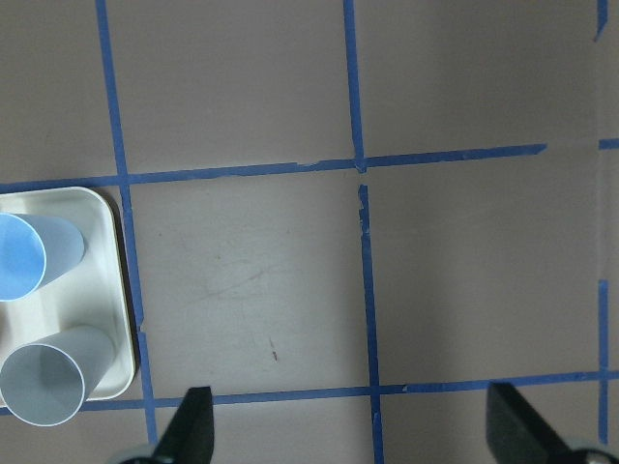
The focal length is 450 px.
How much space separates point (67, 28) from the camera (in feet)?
1.439

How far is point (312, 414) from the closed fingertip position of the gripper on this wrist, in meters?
0.350

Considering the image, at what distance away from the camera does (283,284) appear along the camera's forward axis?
46.6 centimetres

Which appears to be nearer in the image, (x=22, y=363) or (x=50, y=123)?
(x=22, y=363)

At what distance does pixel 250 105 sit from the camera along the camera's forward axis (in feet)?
1.462

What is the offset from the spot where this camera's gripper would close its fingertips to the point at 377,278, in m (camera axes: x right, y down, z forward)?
(0.055, -0.011, 0.304)

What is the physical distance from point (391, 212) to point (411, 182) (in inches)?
1.43

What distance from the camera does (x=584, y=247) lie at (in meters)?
0.459

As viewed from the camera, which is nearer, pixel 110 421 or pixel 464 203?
pixel 464 203

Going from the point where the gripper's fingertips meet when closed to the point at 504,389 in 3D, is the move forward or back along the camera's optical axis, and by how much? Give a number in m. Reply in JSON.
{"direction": "back", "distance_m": 0.022}

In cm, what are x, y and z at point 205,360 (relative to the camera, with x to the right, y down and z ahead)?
(-11.3, 13.4, 47.7)

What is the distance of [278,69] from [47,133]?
24.1 centimetres

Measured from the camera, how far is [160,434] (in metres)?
0.487

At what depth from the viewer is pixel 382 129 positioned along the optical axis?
1.466ft

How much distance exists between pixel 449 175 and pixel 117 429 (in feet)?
1.456

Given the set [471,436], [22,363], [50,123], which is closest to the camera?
[22,363]

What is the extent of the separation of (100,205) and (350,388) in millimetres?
322

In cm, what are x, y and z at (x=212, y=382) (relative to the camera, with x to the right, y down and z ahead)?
(-10.7, 15.9, 47.9)

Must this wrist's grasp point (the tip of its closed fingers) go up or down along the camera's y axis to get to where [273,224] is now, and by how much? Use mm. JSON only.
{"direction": "up", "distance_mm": 67}

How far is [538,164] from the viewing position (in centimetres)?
45.0

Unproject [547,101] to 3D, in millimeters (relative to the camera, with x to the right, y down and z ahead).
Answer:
(233, -131, 442)

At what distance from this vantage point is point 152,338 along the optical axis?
0.475 m

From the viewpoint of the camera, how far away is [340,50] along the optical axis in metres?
0.439

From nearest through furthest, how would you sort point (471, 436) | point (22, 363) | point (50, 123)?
point (22, 363) → point (50, 123) → point (471, 436)

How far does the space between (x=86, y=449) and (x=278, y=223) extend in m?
0.327

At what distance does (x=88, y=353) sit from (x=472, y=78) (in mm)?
451
